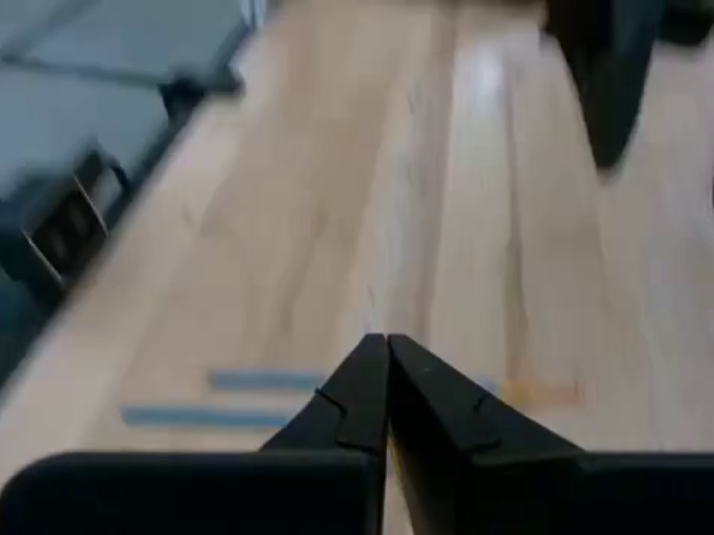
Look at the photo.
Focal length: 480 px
Query: Depth comparison between pixel <463, 36> and pixel <400, 497>: which is farther?
Result: Pixel <463, 36>, I'd say.
Query: Along the viewing direction, how far away is pixel <542, 216>, in mm?
Result: About 294 millimetres.
Query: When you look at this photo, can you tell me which of the two, pixel <400, 52> or pixel <473, 204>, is positioned farther away from the camera that took it?
Result: Farther: pixel <400, 52>
Query: Can you tell how far pixel <565, 89> is from the camera, in mm?
Result: It's about 387 millimetres away.
Query: what is distance of pixel <505, 177> to the camera
Use mm.
Result: Depth: 315 millimetres.
